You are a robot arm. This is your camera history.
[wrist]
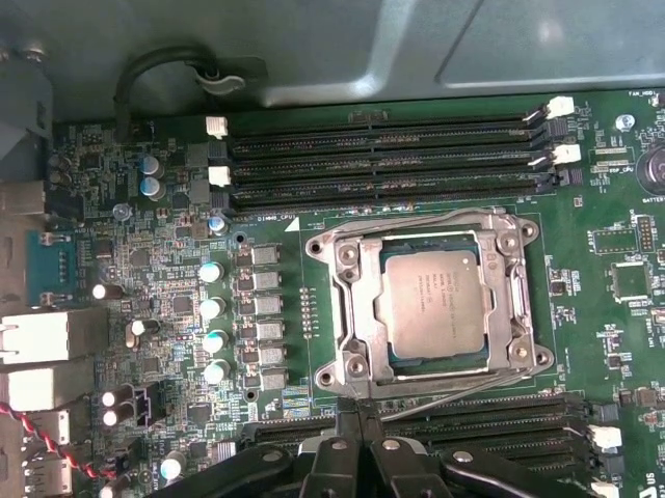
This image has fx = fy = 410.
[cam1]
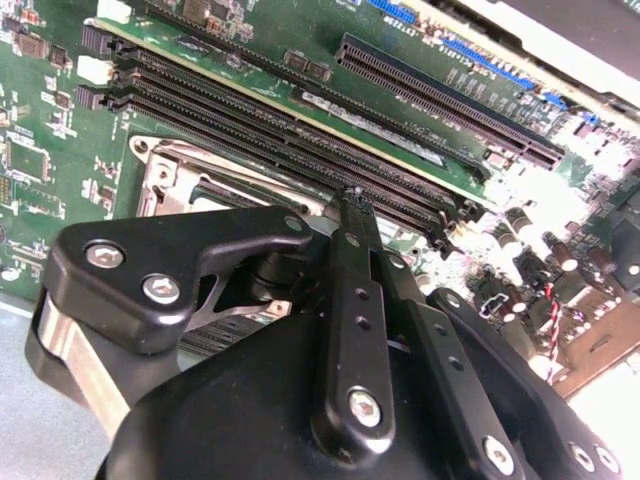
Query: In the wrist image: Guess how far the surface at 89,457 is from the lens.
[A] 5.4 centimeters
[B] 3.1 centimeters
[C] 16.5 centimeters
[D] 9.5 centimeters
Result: C
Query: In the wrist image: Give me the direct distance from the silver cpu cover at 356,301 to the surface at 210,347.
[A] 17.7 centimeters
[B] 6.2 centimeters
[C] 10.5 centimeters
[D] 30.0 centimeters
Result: B
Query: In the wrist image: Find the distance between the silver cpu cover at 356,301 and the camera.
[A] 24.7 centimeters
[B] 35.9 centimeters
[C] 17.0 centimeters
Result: C
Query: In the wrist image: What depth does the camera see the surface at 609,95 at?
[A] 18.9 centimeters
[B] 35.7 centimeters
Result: A
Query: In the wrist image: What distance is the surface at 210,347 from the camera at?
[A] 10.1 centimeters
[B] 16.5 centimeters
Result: B
